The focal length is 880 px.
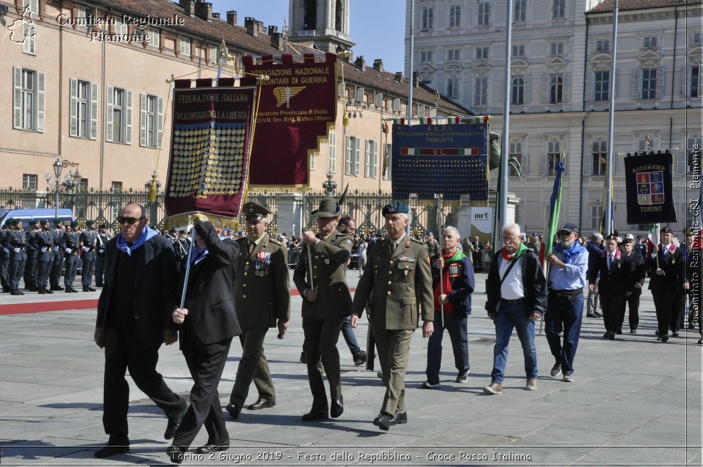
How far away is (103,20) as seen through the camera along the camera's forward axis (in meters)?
37.4

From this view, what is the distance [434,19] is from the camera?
212 feet

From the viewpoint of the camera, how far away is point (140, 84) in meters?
39.9

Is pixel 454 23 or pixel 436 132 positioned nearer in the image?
pixel 436 132

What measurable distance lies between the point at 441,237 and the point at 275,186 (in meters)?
2.82

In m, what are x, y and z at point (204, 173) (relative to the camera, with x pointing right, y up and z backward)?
(-1.35, 0.55, -8.10)

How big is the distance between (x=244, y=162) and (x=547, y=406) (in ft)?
12.1

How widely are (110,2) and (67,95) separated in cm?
462

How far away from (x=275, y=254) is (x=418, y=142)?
1111 cm

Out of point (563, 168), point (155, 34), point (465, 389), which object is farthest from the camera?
point (155, 34)

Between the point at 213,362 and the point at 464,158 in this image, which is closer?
the point at 213,362

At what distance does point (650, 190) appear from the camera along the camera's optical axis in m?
17.8

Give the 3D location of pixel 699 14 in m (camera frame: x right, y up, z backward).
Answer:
(22.86, 14.38, -57.97)

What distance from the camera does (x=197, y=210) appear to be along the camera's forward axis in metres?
7.78

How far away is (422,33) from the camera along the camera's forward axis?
214 ft

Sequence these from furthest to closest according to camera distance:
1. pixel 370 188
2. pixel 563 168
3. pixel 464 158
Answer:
pixel 370 188, pixel 464 158, pixel 563 168

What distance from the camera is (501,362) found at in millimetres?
9141

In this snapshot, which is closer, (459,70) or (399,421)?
(399,421)

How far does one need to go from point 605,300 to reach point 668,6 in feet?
156

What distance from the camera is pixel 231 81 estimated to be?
29.5 ft

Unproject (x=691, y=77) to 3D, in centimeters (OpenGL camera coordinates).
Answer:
(2210, 1017, -5734)

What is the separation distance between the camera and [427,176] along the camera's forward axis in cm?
1823

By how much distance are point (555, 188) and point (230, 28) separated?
38.9 m
